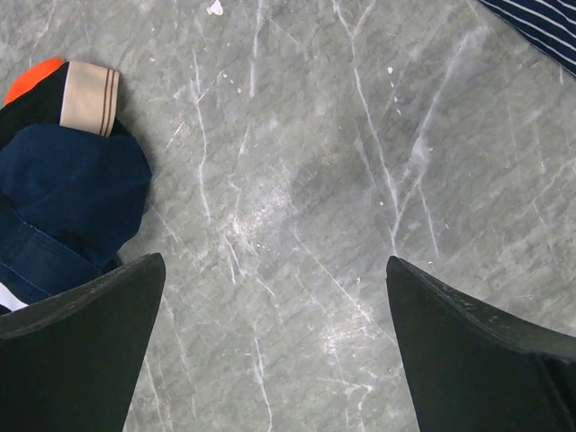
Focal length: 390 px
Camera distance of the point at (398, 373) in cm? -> 31.2
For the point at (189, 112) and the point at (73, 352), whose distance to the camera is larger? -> point at (189, 112)
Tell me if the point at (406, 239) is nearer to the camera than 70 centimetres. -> yes
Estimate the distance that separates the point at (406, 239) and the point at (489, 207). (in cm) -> 6.3
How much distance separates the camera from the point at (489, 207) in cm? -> 27.9
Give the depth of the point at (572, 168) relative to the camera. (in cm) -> 26.5
